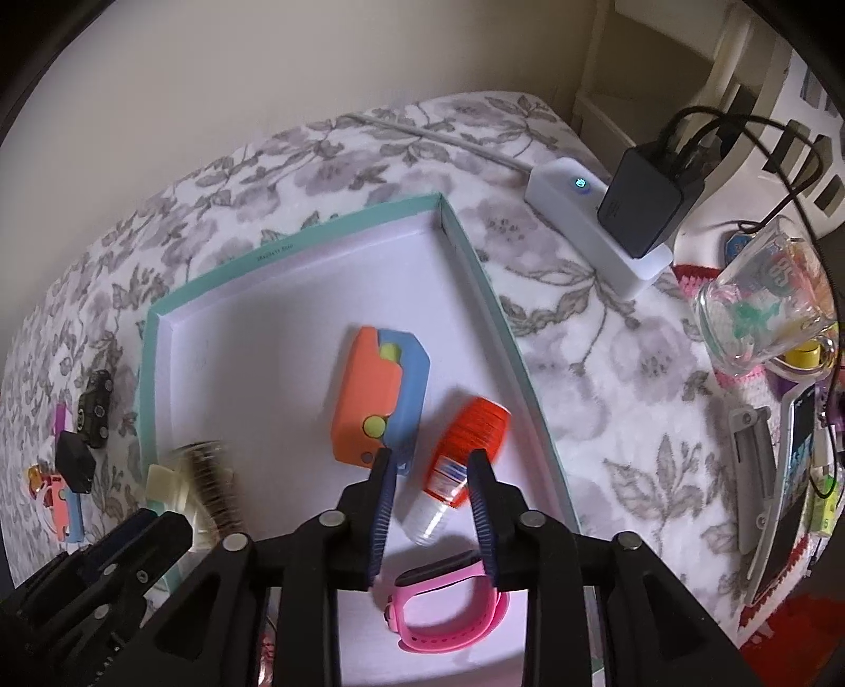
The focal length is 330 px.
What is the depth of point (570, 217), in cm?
18.6
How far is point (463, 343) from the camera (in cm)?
17.8
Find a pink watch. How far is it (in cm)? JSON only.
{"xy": [488, 606], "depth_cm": 12.6}
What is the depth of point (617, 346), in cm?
17.6
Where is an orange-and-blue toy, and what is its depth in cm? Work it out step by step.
Position in the image: (385, 378)
Endpoints: (368, 467), (393, 330)
Span in the image = sqrt((393 - 368)**2 + (467 - 330)**2) = 139 px
Actual span ~ 6.6 cm
Depth = focal length * actual span / span in the image = 330 * 6.6 / 139 = 15.7 cm
